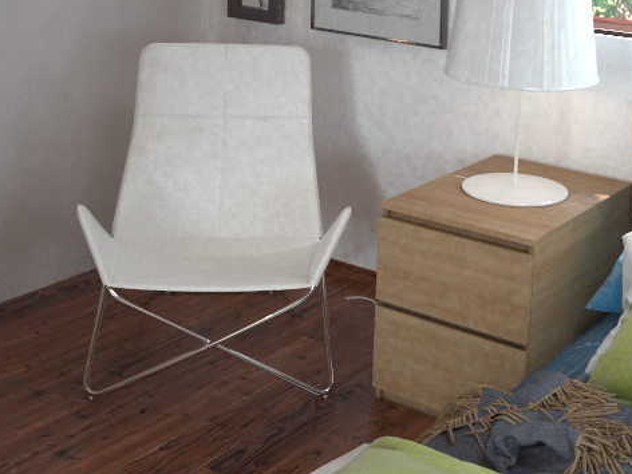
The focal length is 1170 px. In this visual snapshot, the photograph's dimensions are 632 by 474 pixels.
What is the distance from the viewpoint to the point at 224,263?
10.7ft

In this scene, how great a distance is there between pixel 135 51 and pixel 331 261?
0.95 m

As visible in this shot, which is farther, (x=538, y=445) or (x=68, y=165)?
(x=68, y=165)

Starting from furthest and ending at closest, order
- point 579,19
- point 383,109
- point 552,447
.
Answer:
point 383,109 → point 579,19 → point 552,447

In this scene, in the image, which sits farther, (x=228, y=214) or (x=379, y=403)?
(x=228, y=214)

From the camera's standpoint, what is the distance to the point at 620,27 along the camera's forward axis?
3247mm

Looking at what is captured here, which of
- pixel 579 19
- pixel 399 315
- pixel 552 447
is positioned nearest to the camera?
pixel 552 447

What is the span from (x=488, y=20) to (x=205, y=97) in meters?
0.98

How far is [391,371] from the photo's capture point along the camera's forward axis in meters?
3.12

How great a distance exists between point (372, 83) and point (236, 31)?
586 mm

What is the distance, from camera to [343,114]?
3.81 metres

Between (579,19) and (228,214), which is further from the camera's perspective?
(228,214)

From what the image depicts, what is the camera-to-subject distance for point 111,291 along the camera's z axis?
9.73 feet

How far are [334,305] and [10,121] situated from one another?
3.69ft

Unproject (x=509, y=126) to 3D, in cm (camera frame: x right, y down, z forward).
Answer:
(57, -31, 345)

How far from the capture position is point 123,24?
12.5 ft

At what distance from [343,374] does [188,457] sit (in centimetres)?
56

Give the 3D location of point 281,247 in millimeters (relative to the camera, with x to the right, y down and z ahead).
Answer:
(-94, 23, 3368)

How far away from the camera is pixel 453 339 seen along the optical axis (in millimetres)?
2978

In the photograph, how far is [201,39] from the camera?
4115mm

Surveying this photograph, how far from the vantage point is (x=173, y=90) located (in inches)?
136

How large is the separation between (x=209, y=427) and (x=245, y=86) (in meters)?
0.98

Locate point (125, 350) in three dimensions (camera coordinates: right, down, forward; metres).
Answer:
(-0.52, 0.29, 3.42)
